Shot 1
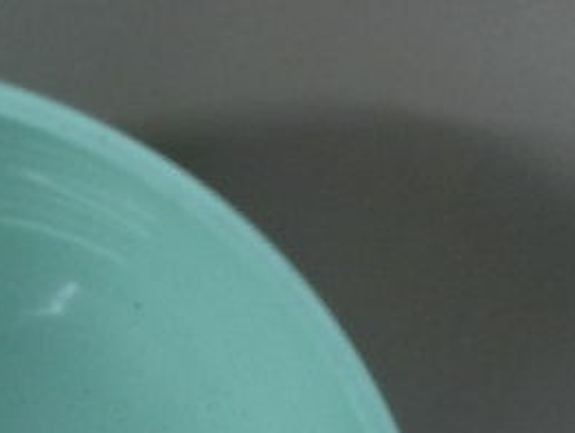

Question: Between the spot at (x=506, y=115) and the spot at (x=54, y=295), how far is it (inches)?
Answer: 3.3 inches.

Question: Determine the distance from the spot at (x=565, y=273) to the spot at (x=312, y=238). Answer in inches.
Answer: 1.8 inches.

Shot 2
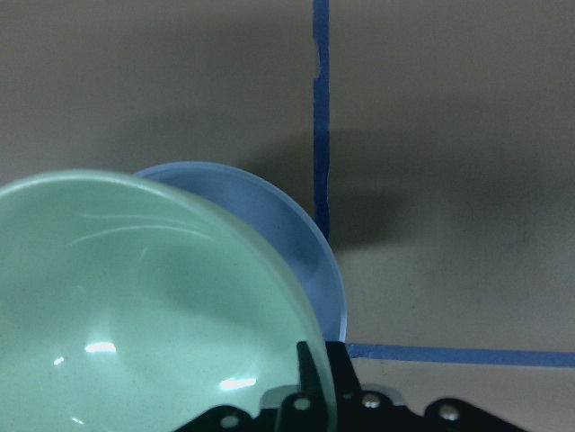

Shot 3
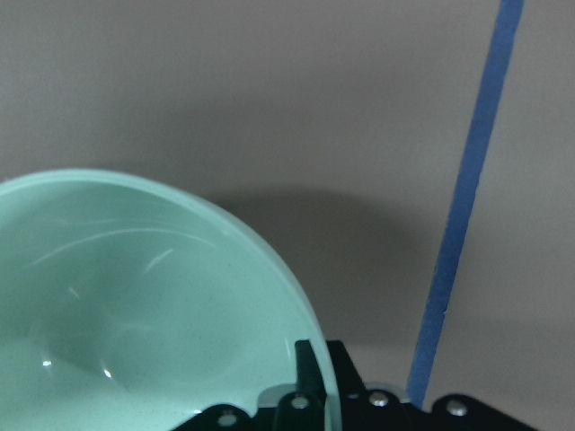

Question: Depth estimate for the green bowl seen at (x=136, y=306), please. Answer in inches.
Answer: 7.2 inches.

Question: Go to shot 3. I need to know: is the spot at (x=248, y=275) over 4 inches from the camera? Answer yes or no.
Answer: Yes.

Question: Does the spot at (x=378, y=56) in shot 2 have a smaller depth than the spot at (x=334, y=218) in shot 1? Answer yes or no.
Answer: No.

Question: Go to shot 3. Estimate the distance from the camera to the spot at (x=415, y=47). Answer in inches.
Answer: 6.9 inches.

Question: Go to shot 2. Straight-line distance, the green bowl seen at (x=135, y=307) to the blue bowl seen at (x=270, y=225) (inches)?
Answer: 4.0 inches.

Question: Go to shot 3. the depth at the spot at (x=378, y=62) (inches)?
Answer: 7.0 inches.

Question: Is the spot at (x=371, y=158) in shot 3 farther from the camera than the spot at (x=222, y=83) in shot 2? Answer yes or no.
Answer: No.

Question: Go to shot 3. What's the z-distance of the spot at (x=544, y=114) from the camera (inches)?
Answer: 7.1 inches.

